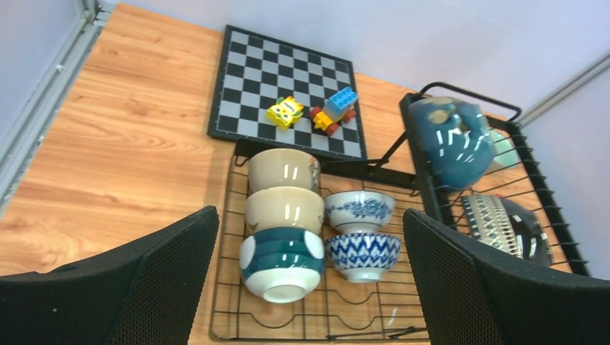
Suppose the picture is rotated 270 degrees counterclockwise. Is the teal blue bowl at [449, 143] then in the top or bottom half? bottom
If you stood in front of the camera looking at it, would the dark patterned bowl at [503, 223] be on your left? yes
